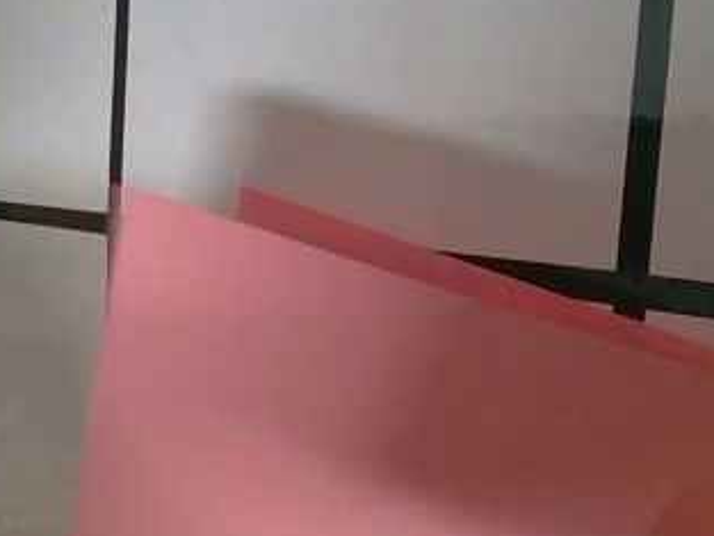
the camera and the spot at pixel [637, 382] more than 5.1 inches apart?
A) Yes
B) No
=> B
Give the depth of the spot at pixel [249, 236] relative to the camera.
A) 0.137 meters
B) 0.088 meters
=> A
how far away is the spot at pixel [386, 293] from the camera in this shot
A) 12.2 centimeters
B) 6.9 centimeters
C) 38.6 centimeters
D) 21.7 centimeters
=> A
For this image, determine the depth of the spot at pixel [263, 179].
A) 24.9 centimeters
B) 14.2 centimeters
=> B
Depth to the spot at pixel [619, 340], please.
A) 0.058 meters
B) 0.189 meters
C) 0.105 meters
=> C
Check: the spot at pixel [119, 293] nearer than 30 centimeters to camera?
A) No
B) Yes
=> B
